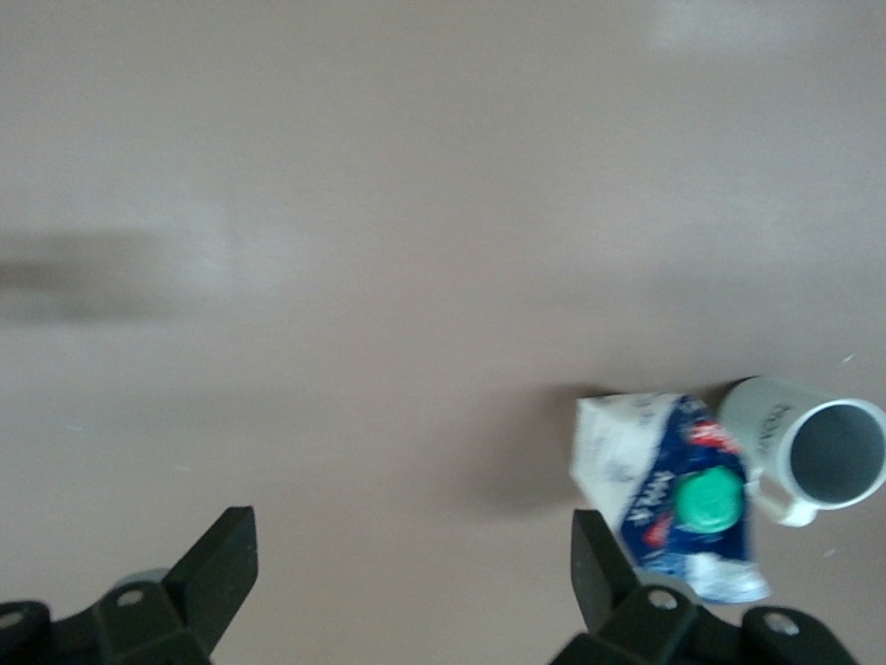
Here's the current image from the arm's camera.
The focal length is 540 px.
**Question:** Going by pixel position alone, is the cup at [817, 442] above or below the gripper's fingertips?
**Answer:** In the picture, the cup at [817, 442] is above the gripper's fingertips.

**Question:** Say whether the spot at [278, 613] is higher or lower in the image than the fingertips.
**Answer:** In the image, the spot at [278, 613] appears lower than the fingertips.

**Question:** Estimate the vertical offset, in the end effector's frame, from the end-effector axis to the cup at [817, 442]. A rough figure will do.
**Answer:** Move 2 inches down.

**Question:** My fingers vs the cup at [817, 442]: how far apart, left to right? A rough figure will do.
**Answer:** 13 inches to the right, roughly.

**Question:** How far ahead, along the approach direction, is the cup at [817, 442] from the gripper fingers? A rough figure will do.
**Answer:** About 11 inches along the axis.

